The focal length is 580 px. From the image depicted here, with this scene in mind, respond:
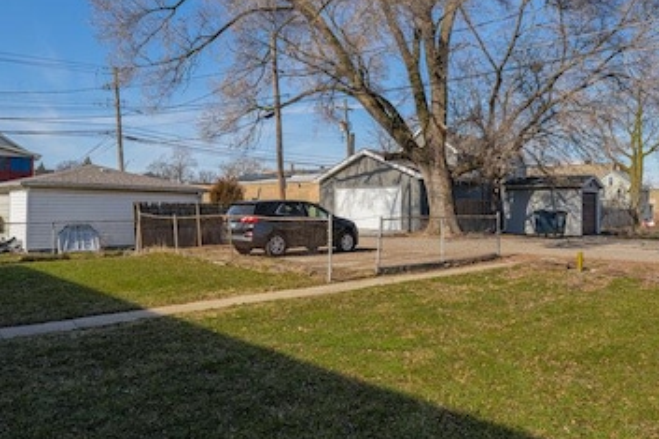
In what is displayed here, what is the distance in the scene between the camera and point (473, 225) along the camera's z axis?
29.1 m

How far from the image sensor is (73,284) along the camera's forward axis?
36.5 feet

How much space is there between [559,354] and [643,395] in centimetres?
127

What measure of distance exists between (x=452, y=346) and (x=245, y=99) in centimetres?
1521

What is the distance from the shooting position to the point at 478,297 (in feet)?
31.5

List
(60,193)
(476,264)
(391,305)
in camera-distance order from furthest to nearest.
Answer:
(60,193), (476,264), (391,305)

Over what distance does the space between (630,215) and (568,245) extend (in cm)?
1670

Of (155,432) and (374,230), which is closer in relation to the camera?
(155,432)

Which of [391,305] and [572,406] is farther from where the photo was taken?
[391,305]

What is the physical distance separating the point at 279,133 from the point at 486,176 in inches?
378

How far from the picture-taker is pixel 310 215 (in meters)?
16.6

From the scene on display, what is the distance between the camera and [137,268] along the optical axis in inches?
539

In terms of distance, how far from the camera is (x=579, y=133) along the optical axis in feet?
64.0

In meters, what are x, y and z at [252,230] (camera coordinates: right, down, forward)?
(-2.01, 0.27, 15.18)

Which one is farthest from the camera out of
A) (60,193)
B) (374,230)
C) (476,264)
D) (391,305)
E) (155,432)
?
(374,230)

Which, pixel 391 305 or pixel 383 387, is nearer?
pixel 383 387

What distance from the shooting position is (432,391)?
4.92 m

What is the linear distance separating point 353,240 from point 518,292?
7.93 m

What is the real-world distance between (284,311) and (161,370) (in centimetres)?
315

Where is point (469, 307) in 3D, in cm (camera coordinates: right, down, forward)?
(206, 129, 878)

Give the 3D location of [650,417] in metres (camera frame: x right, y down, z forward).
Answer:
(2.33, 1.43, 4.39)

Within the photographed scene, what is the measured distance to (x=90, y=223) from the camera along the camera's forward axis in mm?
21099

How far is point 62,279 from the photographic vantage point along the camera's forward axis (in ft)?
39.0
